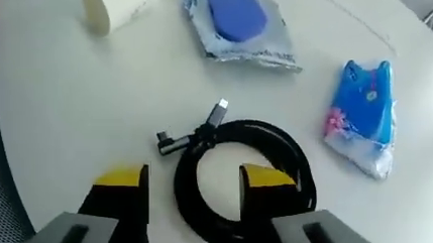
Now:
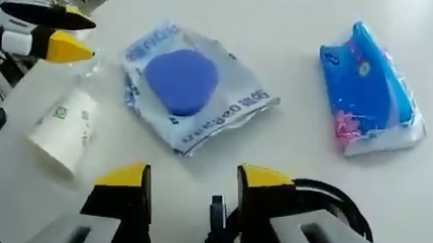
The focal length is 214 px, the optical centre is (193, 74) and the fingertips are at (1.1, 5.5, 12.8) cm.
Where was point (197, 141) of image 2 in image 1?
[230, 55]
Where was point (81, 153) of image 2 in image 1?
[125, 23]
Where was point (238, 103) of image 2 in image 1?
[272, 52]
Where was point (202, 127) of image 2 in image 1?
[238, 50]
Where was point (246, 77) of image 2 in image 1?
[286, 41]
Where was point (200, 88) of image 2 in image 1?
[247, 28]
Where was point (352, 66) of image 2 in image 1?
[364, 89]
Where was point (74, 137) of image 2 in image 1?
[129, 6]
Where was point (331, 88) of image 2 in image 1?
[340, 91]
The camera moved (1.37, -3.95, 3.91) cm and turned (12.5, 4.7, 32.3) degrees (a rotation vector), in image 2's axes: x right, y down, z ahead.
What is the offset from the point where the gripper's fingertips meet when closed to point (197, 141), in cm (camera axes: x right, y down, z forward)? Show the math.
In image 1: (230, 55)
Lens distortion: too large to triangulate
Depth by eye: about 16.5 cm
Right of the camera: about 0.3 cm
Down from the camera: about 5.4 cm
Offset = (right, down, depth) - fingertips = (0.3, 5.4, 16.5) - (1.1, 5.5, 12.8) = (-0.8, -0.1, 3.7) cm
Is that point where the fingertips would close? no
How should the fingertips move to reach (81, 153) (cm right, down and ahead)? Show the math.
In image 1: (125, 23)
Lens distortion: too large to triangulate
Depth by eye: about 19.0 cm
Right of the camera: about -11.8 cm
Down from the camera: about 8.3 cm
Offset = (right, down, depth) - fingertips = (-11.8, 8.3, 19.0) - (1.1, 5.5, 12.8) = (-12.9, 2.8, 6.2) cm
Is that point where the fingertips would close? no
